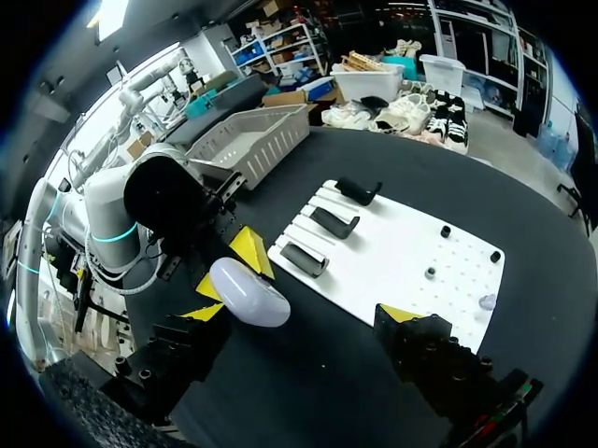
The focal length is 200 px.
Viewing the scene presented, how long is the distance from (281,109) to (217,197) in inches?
15.68

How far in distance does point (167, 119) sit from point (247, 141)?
3564 mm

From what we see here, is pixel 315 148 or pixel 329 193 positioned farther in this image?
pixel 315 148

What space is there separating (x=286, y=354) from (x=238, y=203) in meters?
0.295

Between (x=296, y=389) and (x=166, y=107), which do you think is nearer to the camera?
(x=296, y=389)

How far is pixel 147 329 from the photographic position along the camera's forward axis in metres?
0.285

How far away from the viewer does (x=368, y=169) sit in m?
0.315

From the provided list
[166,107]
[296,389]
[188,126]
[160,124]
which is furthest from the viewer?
[166,107]

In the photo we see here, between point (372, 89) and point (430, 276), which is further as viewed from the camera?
point (372, 89)

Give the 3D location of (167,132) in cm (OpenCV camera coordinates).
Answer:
(-192.6, -146.0, 203.5)

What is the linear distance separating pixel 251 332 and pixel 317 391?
0.367 ft

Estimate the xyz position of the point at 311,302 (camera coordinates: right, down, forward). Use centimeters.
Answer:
(1.0, 8.2, 22.6)

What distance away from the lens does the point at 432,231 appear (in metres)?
0.210

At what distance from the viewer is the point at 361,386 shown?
154 mm

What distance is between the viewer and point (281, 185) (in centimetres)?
36.5

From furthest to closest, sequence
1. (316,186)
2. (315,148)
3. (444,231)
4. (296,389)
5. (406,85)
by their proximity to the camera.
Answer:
(406,85) → (315,148) → (316,186) → (444,231) → (296,389)

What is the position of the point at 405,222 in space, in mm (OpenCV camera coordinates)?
(131, -15, 230)

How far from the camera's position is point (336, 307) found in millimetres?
213

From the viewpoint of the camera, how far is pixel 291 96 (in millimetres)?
1247

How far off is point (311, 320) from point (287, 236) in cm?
12.5

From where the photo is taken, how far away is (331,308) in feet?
0.703

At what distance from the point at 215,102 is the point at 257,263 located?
4.787 feet

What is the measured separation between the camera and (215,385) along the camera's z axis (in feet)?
0.640
